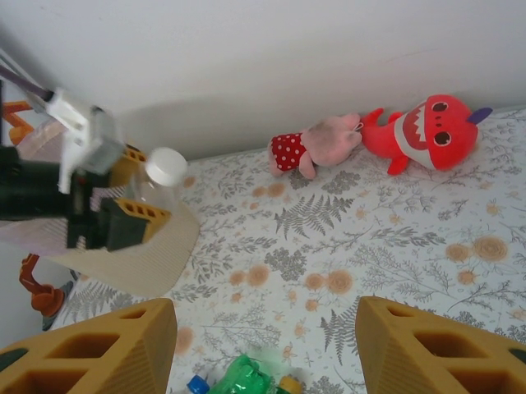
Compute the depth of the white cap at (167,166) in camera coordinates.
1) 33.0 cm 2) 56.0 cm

1

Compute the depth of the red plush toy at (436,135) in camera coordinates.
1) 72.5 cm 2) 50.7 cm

2

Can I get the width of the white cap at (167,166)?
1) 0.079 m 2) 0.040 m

2

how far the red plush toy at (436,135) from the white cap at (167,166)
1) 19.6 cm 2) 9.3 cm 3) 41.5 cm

3

